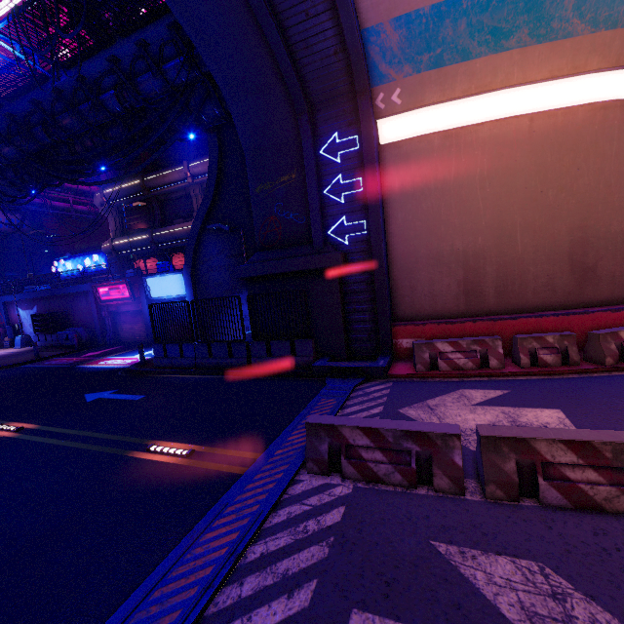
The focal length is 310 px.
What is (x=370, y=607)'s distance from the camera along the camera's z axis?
3.13 metres

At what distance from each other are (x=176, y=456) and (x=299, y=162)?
10197 mm

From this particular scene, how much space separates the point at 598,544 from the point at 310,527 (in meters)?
3.34

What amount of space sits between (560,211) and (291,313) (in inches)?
378

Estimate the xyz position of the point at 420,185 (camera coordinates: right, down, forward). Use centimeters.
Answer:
(375, -435, 1076)

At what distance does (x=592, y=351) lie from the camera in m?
8.70

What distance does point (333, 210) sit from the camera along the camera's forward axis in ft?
36.9

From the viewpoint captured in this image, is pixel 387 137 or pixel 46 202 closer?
pixel 387 137

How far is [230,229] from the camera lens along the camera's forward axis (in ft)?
46.2

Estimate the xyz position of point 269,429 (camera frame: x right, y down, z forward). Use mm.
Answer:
(-978, 2709, 7195)

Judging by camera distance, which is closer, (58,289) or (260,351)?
(260,351)

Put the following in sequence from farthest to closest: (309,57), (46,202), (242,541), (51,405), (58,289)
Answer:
(46,202) > (58,289) > (51,405) > (309,57) > (242,541)

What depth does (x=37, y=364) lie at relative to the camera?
19.2 meters

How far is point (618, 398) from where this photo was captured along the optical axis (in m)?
6.86

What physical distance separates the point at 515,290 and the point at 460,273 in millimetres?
1810

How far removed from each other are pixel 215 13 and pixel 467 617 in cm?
1386

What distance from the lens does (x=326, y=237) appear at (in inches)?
453

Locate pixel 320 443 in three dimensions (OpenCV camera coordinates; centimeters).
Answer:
(14, 225, 536)

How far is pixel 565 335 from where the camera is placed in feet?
28.8

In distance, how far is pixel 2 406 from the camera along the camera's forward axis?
11.3m

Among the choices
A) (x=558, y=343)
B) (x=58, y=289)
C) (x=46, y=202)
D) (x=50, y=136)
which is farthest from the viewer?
(x=46, y=202)

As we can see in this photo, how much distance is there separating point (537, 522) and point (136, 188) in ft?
108

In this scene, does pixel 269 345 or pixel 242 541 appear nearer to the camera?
pixel 242 541
